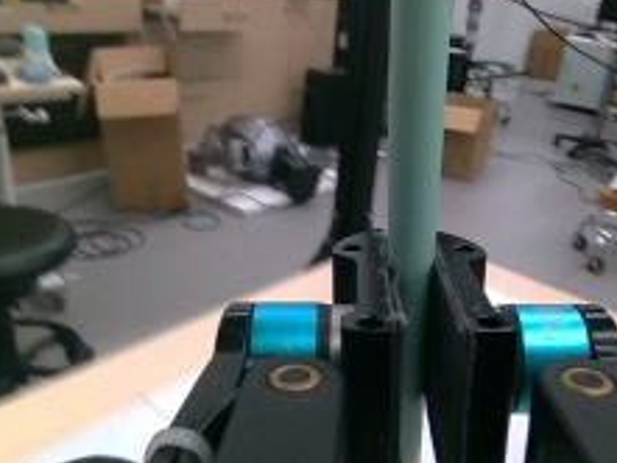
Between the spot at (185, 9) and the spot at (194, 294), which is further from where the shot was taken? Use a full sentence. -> Of the spot at (194, 294) and the spot at (185, 9), the one farther from the camera is the spot at (185, 9).
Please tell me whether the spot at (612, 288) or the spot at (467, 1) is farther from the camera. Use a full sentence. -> In this photo, of the spot at (612, 288) and the spot at (467, 1), the more distant one is the spot at (467, 1).
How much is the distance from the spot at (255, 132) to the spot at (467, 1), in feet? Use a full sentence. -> The spot at (255, 132) and the spot at (467, 1) are 5.9 ft apart.
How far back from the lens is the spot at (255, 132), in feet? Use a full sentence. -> Seen from the camera, the spot at (255, 132) lies at a depth of 8.8 ft.
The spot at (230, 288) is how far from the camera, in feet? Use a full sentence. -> The spot at (230, 288) lies at roughly 6.4 ft from the camera.
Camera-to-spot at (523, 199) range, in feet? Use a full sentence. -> From the lens, the spot at (523, 199) is about 9.4 ft away.
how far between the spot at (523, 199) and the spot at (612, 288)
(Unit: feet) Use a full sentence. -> From the spot at (523, 199) to the spot at (612, 288) it is 2.9 ft.
